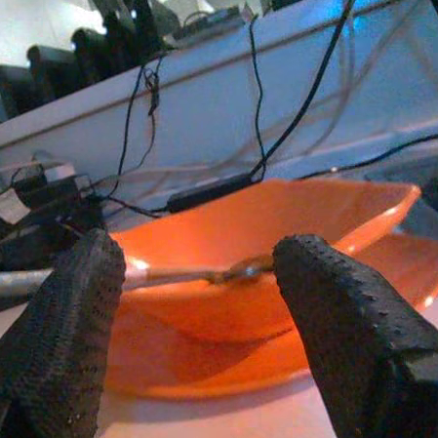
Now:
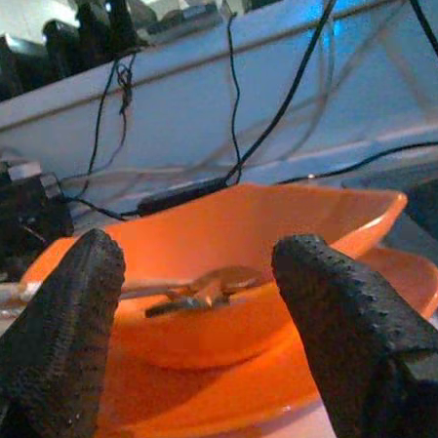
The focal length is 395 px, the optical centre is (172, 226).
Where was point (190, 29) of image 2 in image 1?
[214, 33]
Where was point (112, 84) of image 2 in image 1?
[140, 87]
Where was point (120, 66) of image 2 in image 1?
[147, 71]
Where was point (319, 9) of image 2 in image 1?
[339, 7]
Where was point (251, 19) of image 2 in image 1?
[272, 20]
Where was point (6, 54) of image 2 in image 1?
[38, 63]
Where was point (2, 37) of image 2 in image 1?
[34, 47]
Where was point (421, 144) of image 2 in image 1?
out of view
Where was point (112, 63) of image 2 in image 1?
[139, 68]
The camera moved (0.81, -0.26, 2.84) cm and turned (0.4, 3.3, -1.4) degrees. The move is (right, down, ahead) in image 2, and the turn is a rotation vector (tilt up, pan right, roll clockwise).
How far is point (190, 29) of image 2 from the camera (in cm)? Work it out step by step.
Match in image 1: (214, 33)
Lens distortion: small
Without the rotation = (214, 33) rotated by (-0.4, -3.3, 1.4) degrees = (196, 38)
Parallax in y = 38 - 29 = 9 px, too small to triangulate
Depth: about 50.1 cm
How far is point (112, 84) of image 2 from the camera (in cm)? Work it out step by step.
Match in image 1: (140, 87)
Lens distortion: small
Without the rotation = (140, 87) rotated by (-0.4, -3.3, 1.4) degrees = (120, 88)
Parallax in x = 120 - 112 = 8 px, too small to triangulate
Depth: about 56.8 cm
